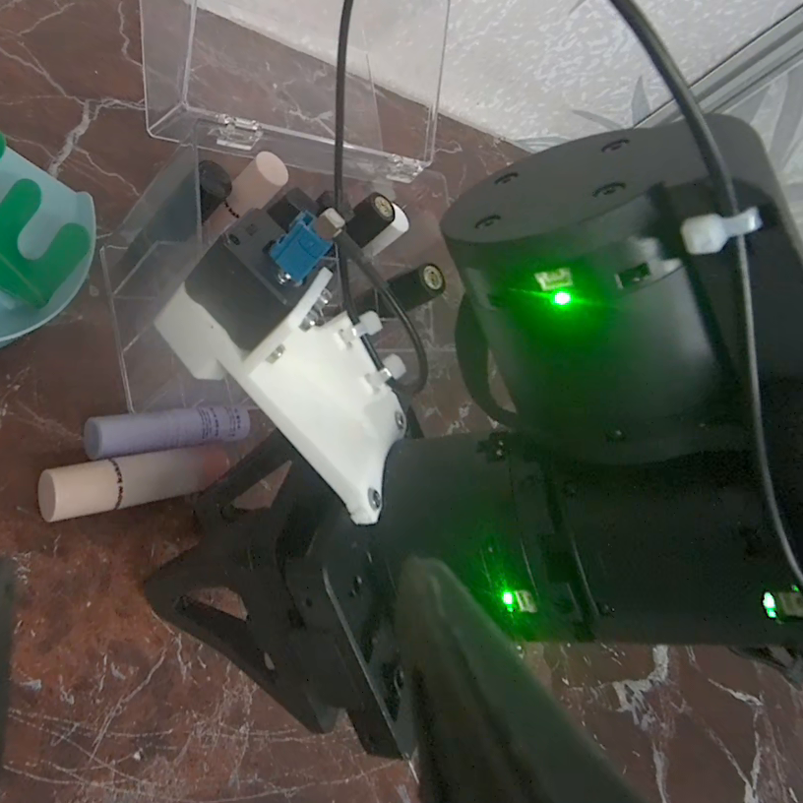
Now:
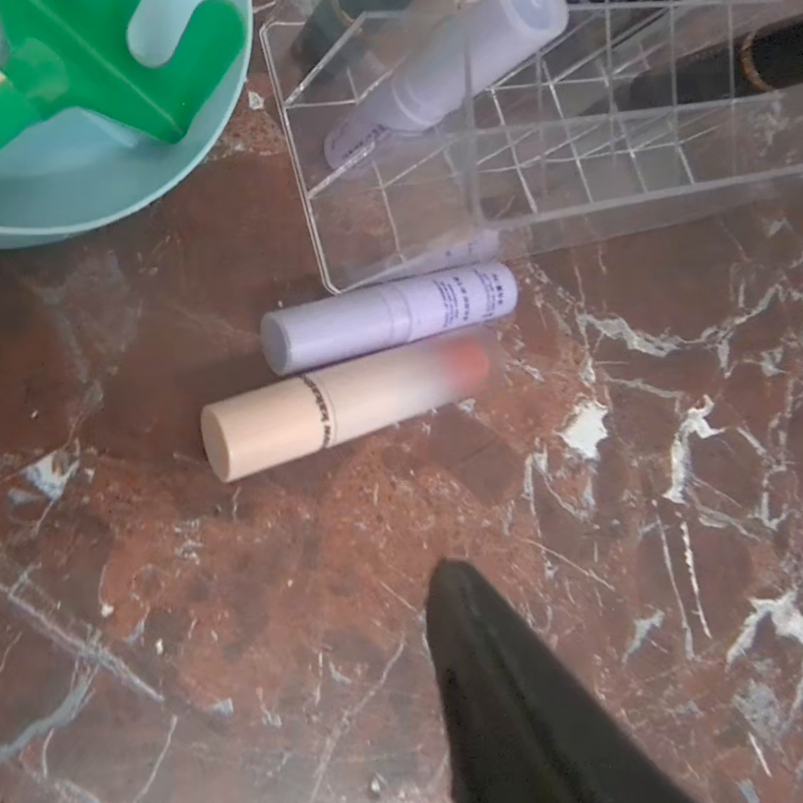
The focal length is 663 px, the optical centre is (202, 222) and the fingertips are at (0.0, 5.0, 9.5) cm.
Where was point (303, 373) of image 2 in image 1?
[109, 457]
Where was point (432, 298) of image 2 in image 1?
[195, 420]
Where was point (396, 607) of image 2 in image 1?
[161, 630]
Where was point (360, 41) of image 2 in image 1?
[159, 259]
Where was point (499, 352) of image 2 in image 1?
[235, 463]
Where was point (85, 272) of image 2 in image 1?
out of view
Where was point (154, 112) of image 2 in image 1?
[28, 288]
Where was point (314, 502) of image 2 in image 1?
[110, 551]
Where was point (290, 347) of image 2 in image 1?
[102, 440]
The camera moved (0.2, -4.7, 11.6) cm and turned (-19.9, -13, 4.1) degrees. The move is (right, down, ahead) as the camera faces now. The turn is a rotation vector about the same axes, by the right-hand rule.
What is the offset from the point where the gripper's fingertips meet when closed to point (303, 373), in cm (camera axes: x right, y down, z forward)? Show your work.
In image 1: (109, 457)
Lens distortion: small, but non-square pixels can throw off triangulation
Estimated depth: about 18.5 cm
Right of the camera: about 2.8 cm
Down from the camera: about 3.9 cm
From the fingertips = (right, down, depth) - fingertips = (2.8, 3.9, 18.5) - (0.0, 5.0, 9.5) = (2.8, -1.1, 9.0) cm
Is that point where the fingertips would close? no
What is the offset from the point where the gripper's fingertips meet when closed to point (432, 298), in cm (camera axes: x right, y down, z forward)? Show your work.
In image 1: (195, 420)
Lens distortion: small, but non-square pixels can throw off triangulation
Estimated depth: about 19.3 cm
Right of the camera = (x - centre x) * depth / focal length = (432 - 202) * 19.3 / 663 = 6.7 cm
Down from the camera = (y - centre y) * depth / focal length = (298 - 222) * 19.3 / 663 = 2.2 cm
From the fingertips = (right, down, depth) - fingertips = (6.7, 2.2, 19.3) - (0.0, 5.0, 9.5) = (6.7, -2.8, 9.8) cm
Is that point where the fingertips would close? no
